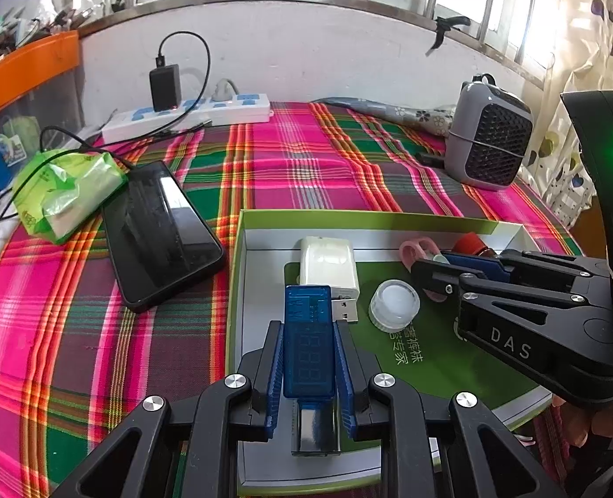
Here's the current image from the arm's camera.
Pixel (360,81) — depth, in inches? 17.0 inches
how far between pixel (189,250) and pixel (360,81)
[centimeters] 44.7 centimeters
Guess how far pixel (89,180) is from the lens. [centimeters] 16.2 centimeters
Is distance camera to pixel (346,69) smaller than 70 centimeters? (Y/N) Y
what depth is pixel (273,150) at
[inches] 11.2 inches
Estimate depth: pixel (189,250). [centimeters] 16.7 centimeters
